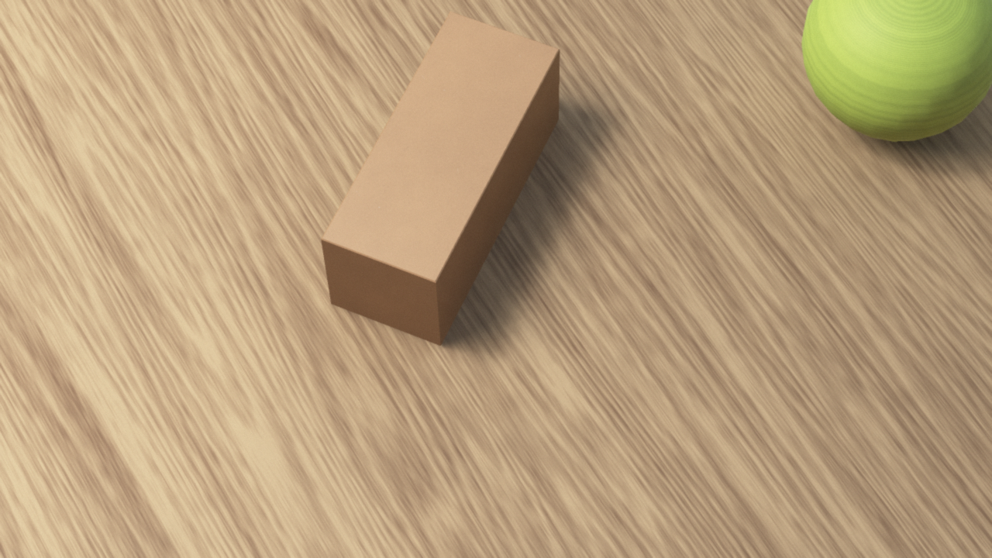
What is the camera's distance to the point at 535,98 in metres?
0.809

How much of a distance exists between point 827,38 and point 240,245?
22.8cm

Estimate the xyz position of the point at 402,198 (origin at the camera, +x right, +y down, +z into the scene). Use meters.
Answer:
(-0.033, -0.028, 0.784)

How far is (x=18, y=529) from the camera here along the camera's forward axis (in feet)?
2.531

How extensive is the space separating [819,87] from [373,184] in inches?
6.69

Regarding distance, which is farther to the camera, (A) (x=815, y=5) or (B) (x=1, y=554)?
(A) (x=815, y=5)

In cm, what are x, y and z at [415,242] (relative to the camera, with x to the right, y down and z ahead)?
(-2.8, -1.2, 77.5)

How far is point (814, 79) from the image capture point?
0.823m

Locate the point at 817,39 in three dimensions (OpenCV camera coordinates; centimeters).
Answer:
(11.7, -8.7, 81.5)

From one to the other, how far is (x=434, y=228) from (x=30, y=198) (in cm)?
16.6

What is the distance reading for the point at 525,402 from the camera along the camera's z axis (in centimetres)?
79.3

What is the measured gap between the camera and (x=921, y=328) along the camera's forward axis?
0.806 meters

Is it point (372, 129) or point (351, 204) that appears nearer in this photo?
point (351, 204)

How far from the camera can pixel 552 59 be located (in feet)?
2.670

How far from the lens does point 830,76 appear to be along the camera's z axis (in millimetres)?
813

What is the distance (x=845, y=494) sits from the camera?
2.537 ft

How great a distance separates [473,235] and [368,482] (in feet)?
0.311

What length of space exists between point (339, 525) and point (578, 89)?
20.2cm

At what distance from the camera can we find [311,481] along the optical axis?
779mm

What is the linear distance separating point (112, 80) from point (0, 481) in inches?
6.82
